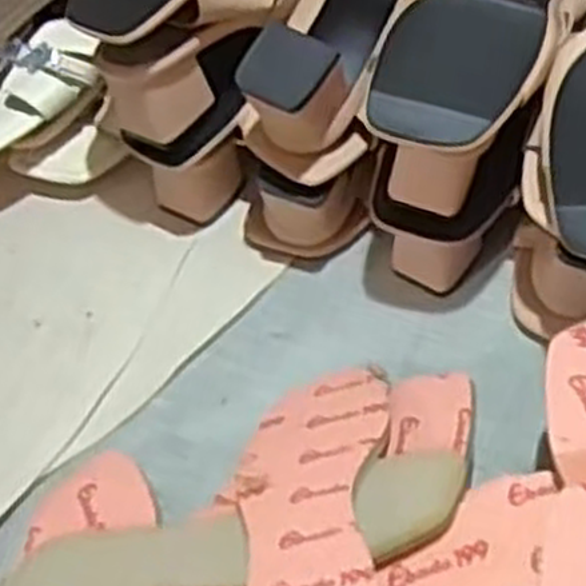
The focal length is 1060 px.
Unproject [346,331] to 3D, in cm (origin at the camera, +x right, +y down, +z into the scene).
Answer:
(3.5, 2.4, 68.8)

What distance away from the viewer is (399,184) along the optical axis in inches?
24.19

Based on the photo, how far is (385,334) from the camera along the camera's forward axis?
684mm

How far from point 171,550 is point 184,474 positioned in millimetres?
74

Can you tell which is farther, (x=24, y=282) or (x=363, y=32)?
(x=24, y=282)

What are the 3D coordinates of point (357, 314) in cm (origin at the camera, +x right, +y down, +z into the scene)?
(4.2, 1.3, 69.4)

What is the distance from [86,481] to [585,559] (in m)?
0.31

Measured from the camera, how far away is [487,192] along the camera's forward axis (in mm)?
622

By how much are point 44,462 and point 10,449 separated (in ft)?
0.08

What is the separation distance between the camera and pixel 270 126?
637 millimetres

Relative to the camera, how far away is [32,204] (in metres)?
0.77

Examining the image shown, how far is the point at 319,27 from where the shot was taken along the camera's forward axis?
25.22 inches

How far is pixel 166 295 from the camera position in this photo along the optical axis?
715 millimetres

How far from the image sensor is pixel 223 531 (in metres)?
0.58

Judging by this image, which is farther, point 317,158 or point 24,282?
point 24,282

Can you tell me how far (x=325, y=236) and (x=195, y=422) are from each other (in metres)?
0.14

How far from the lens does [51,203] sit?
30.17 inches

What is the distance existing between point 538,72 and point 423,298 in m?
0.17

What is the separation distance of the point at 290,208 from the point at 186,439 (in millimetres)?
152

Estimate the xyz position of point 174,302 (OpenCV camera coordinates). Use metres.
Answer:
(-0.076, 0.005, 0.712)
